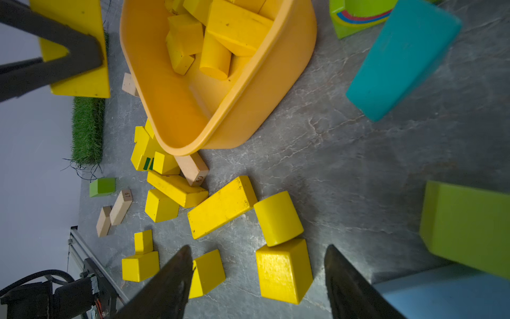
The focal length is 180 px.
<question>In this frame rotated by 180 degrees, is the yellow cube located at (140, 266) to the left or right of the yellow block located at (234, 200)?</question>
<answer>right</answer>
<question>In a depth map from this camera where larger values mean farther, would the yellow block located at (234, 200) have a smaller value than the yellow cube located at (140, 266)?</question>
<answer>yes</answer>
<question>Would the yellow cube located at (140, 266) lead if the yellow block located at (234, 200) and the yellow cube located at (140, 266) got reeled in toward the camera together?</question>
<answer>no</answer>
<question>To carry something from the yellow cube located at (140, 266) over to the yellow block located at (234, 200), which direction in the camera image does the arm travel, right or left?</question>
<answer>right</answer>
